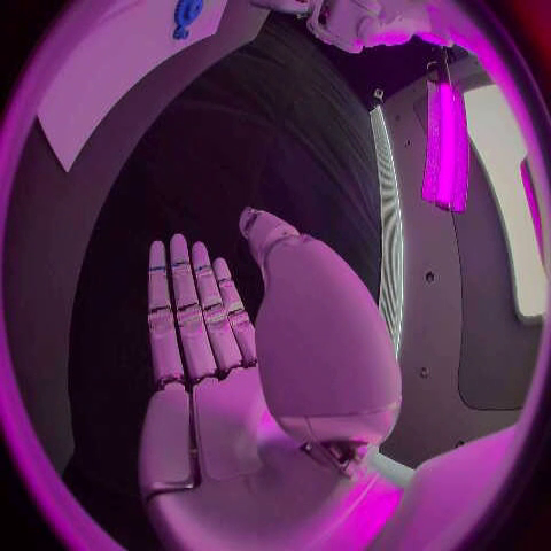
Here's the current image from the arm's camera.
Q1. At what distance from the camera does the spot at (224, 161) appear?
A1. 0.593 m

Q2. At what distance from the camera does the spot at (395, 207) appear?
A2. 1.296 m

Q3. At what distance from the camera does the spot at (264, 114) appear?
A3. 0.686 m

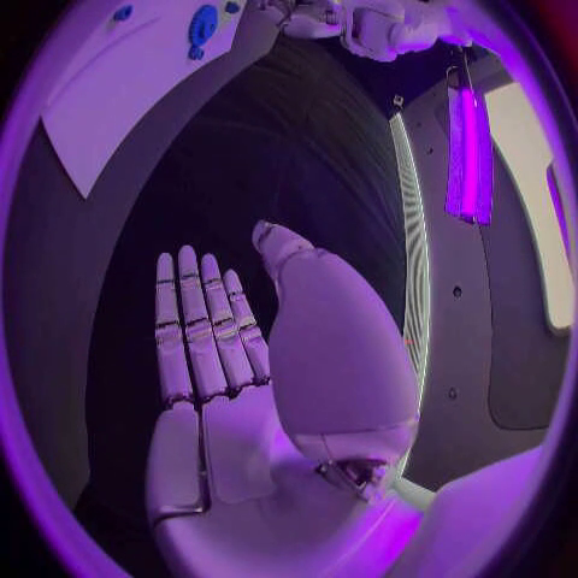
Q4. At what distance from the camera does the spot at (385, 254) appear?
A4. 1.016 m

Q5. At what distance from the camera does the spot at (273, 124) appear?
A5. 0.706 m

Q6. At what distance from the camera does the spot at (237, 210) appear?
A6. 0.610 m

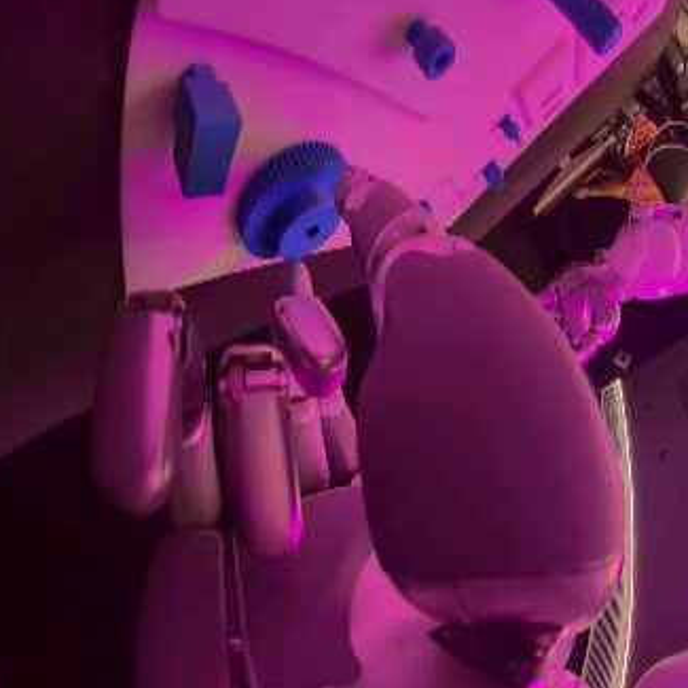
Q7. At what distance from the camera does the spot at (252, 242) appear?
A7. 0.130 m

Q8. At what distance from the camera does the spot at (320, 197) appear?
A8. 0.123 m

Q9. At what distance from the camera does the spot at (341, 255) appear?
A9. 0.247 m

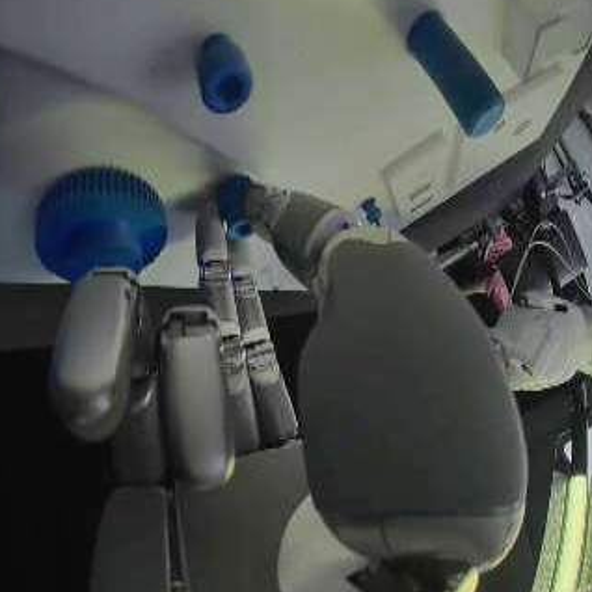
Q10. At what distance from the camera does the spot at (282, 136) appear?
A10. 0.098 m

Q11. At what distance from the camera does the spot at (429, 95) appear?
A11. 0.102 m

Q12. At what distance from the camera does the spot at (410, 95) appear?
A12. 0.099 m

